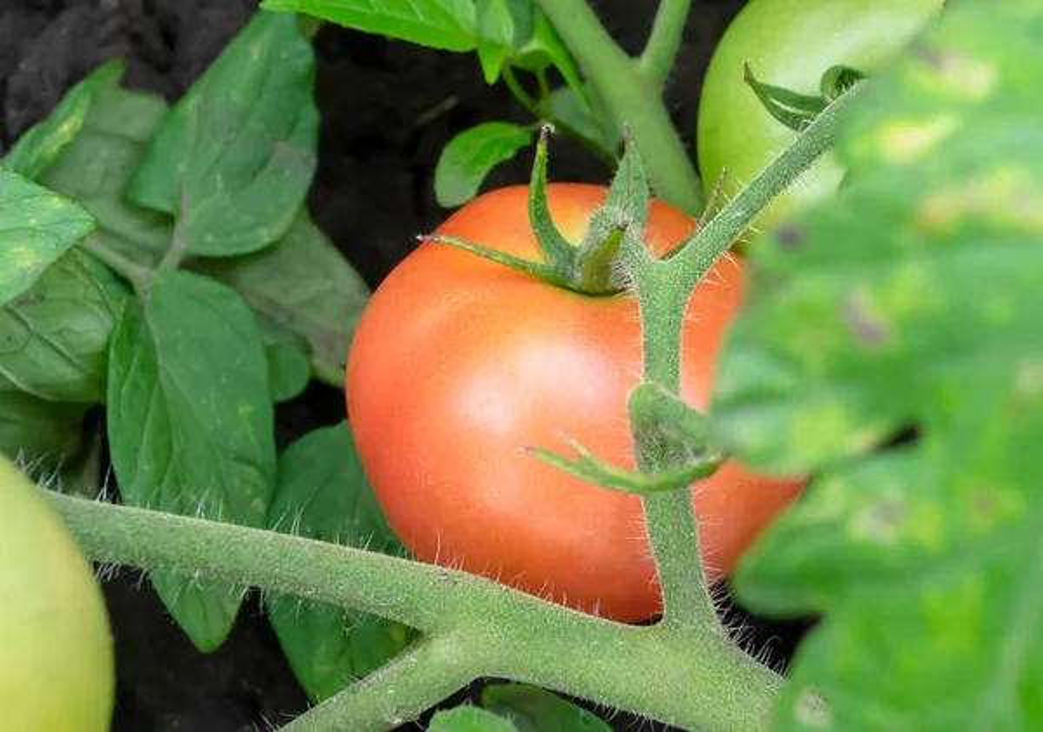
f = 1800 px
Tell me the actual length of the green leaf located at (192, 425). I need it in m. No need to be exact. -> Roughly 0.07 m.
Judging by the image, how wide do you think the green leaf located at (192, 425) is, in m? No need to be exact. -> Roughly 0.03 m.
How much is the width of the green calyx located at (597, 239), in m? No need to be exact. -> Roughly 0.04 m.
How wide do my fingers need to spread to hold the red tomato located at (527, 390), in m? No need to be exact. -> Roughly 0.07 m.
